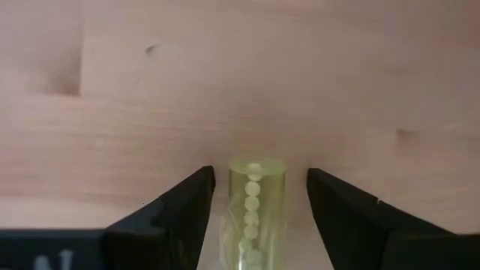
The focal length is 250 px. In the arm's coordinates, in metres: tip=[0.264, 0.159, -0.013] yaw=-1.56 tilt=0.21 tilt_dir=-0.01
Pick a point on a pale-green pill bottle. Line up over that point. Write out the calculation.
Pale-green pill bottle: pixel (255, 206)
Where the gripper would land: (262, 177)
Gap right in the picture ~ -0.004 m
Gap up in the picture ~ -0.011 m
Picture right, in the arm's axes = (cos(yaw), sin(yaw)) = (cos(-1.56), sin(-1.56)) = (0.011, -1.000)
Picture up, in the arm's axes = (-sin(yaw), cos(yaw)) = (1.000, 0.011)
Move = gap right * picture right + gap up * picture up = -0.004 * (0.011, -1.000) + (-0.011) * (1.000, 0.011) = (-0.011, 0.004) m
Goal = tip + move = (0.264, 0.159) + (-0.011, 0.004) = (0.253, 0.163) m
Length of the move = sqrt((-0.011)**2 + 0.004**2) = 0.012 m
Lined up to begin with (within 0.02 m)? 0.012 < 0.02, so yes
